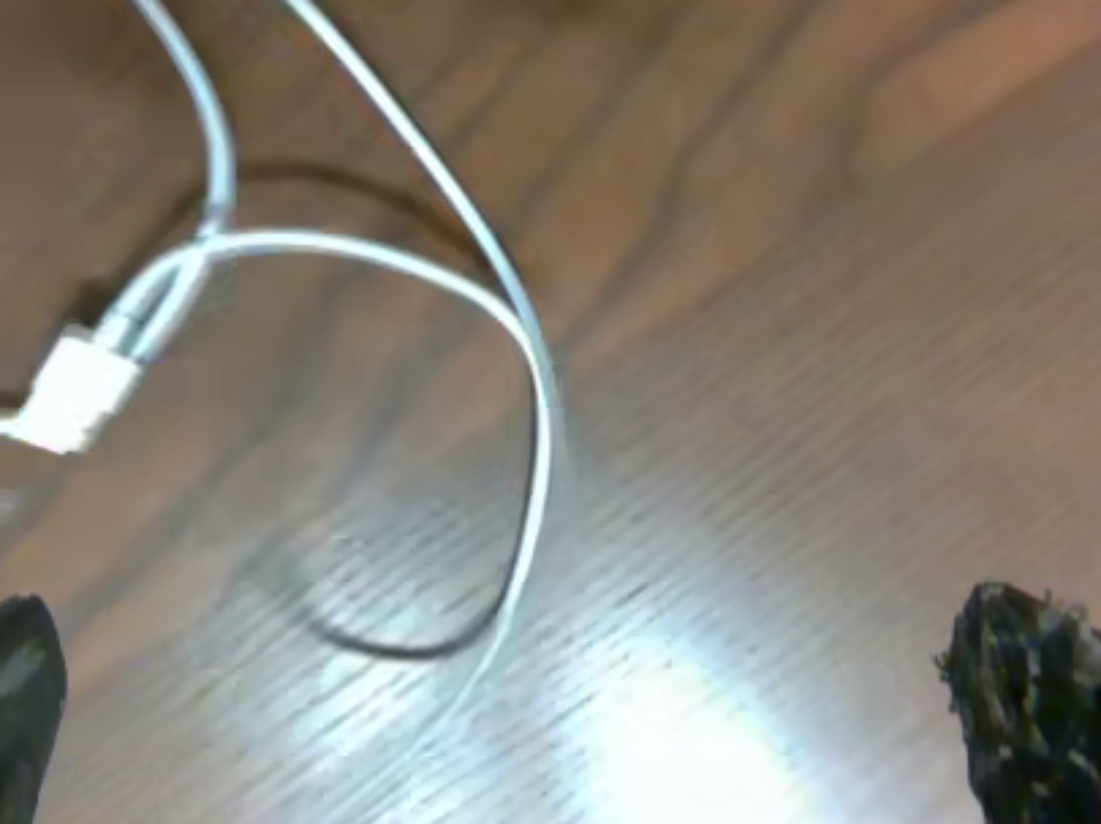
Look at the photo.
Q: Need depth of the white plug at [82, 384] from the camera.
A. 2.4 centimetres B. 4.7 centimetres C. 9.1 centimetres D. 17.6 centimetres
A: D. 17.6 centimetres
Q: will need to grip the white plug at [82, 384], how wide is it
A: 1.5 centimetres
